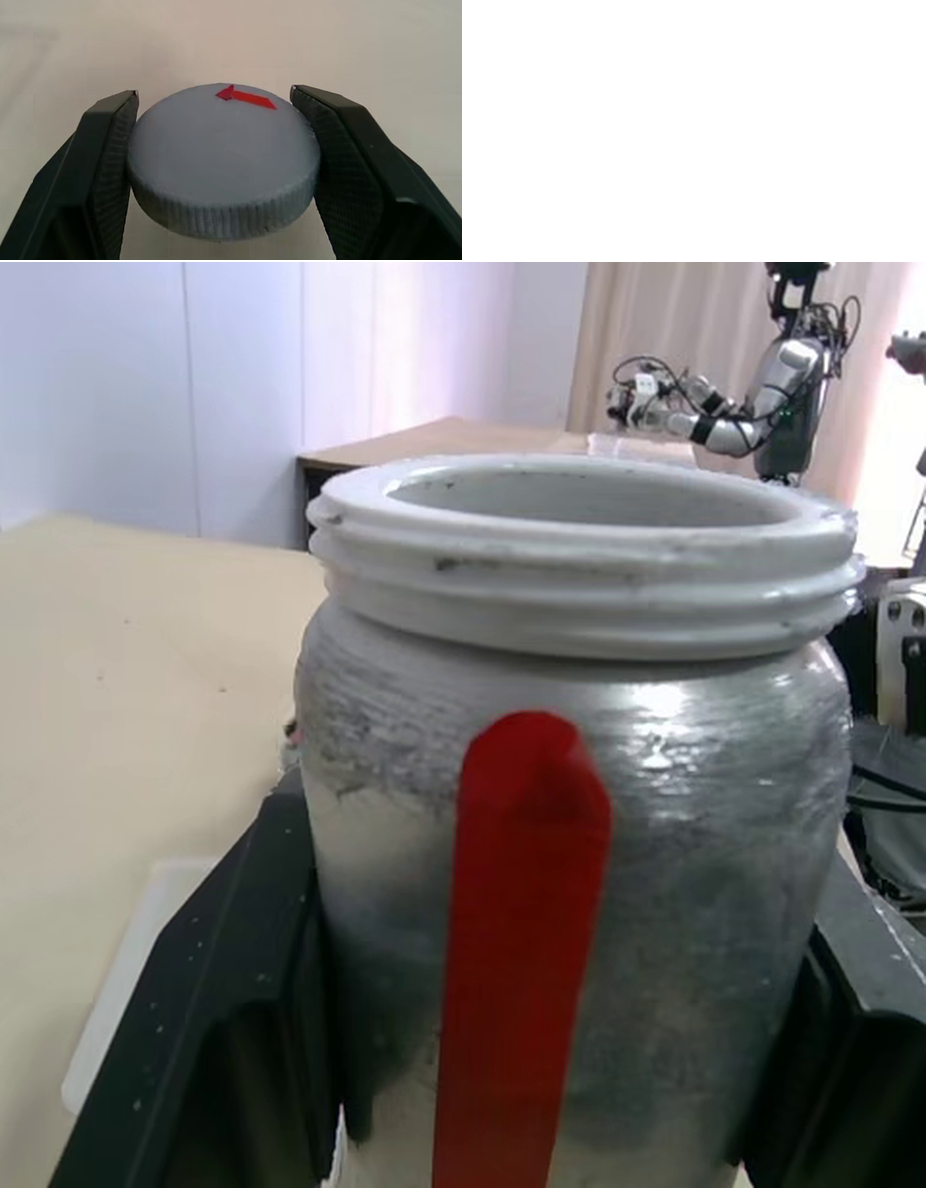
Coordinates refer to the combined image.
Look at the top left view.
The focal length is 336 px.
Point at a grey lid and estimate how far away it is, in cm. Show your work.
Position in the image: (225, 157)
Endpoints: (128, 161), (319, 161)
Apparent size = 319 - 128 = 191 px
Real size ≈ 4.3 cm
Depth = focal length · real size / apparent size = 336 · 4.3 / 191 = 7.6 cm
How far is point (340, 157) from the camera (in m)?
0.069
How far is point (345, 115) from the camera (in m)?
0.070
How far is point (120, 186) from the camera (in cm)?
7.3
